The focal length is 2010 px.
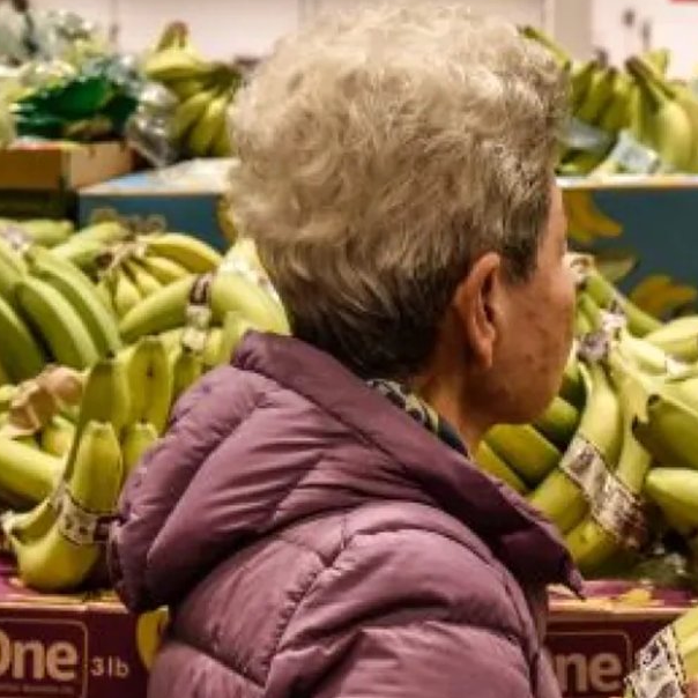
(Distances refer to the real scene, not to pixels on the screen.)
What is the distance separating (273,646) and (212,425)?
0.66 feet

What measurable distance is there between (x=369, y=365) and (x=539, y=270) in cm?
14

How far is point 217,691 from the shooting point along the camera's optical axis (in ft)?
4.47

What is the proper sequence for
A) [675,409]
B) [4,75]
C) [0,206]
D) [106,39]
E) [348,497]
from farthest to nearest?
1. [106,39]
2. [4,75]
3. [0,206]
4. [675,409]
5. [348,497]

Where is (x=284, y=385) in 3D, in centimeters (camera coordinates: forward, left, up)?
(141, 4, -3)

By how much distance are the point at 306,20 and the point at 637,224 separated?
7.41 ft

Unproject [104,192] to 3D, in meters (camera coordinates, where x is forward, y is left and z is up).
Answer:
(3.66, 0.44, 0.28)

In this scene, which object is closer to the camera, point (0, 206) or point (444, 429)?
point (444, 429)

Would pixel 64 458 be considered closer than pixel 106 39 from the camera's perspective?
Yes

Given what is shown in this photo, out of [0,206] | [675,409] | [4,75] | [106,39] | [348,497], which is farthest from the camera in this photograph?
[106,39]

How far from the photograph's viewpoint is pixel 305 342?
144cm

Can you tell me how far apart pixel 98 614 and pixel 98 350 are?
73cm

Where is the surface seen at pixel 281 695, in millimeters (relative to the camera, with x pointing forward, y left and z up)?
(1288, 44, -223)

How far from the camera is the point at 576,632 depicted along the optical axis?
1.94 metres

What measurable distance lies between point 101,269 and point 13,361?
361mm

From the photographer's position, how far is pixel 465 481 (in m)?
1.37

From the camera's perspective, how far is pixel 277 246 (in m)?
1.41

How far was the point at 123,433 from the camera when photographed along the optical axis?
2.09 metres

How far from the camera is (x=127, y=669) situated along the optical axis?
6.48ft

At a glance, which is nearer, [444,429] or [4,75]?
[444,429]

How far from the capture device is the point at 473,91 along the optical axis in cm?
137

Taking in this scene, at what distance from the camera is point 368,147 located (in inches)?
53.6

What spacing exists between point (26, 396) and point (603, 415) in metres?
0.70
